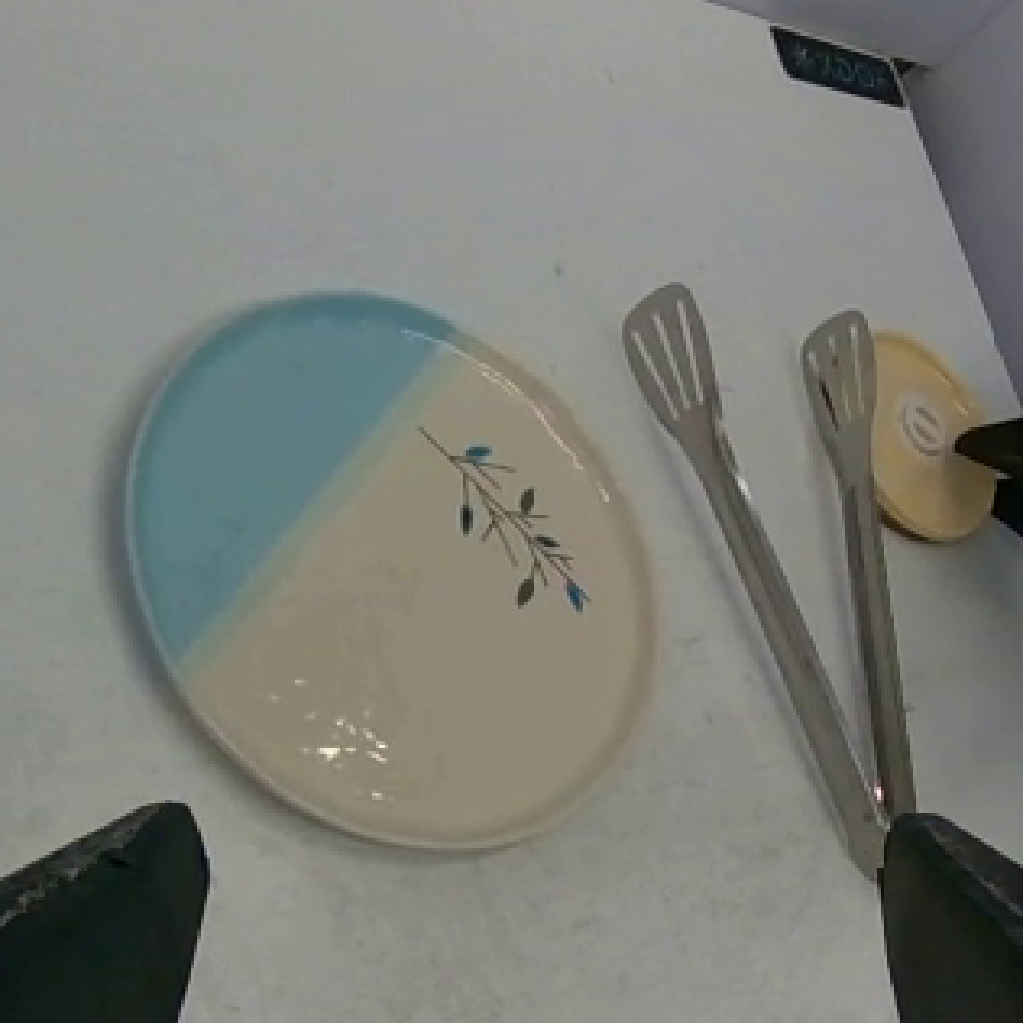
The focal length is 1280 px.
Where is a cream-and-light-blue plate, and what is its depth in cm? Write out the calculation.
Location: (396, 619)
Endpoints: (200, 347), (575, 797)
Span in pixels = √((575 - 200)² + (797 - 347)²) = 586 px
Actual span ≈ 20.3 cm
Depth = focal length · actual span / span in pixels = 1280 · 20.3 / 586 = 44.3 cm
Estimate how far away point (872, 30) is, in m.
0.750
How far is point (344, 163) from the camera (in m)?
0.498
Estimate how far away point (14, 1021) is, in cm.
10.3
